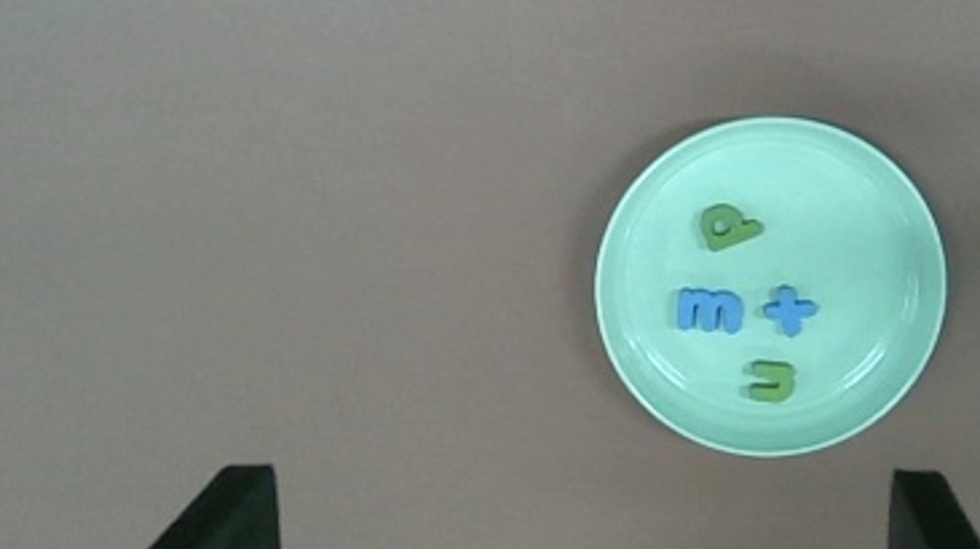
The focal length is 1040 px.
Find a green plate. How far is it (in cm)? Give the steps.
Position in the image: (775, 285)
Endpoints: (595, 286), (946, 286)
Span in the image = 946 - 595 = 351 px
Physical span ≈ 20.0 cm
Distance from the camera = focal length * physical span / span in the image = 1040 * 20.0 / 351 = 59.3 cm
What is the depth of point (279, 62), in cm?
59.8
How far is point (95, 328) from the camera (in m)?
0.618
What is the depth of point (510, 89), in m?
0.601
